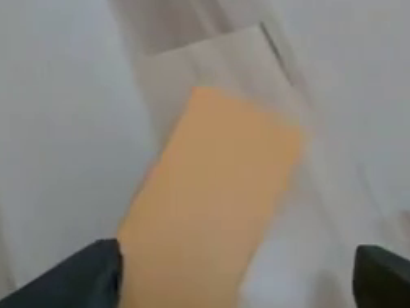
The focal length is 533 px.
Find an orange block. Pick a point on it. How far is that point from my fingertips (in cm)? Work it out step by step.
Where the fingertips would meet: at (241, 266), depth ≈ 10.9 cm
Orange block: at (207, 229), depth ≈ 12.3 cm
Forward = object depth - fingertip depth = 12.3 - 10.9 = 1.4 cm
Right of the fingertips ≈ -0.6 cm
Down from the fingertips ≈ -0.6 cm
Total distance = √(forward² + right² + down²) = √(1.4² + (-0.6)² + (-0.6)²) = 1.6 cm
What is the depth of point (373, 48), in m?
0.151
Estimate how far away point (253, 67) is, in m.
0.148
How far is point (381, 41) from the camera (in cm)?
15.2
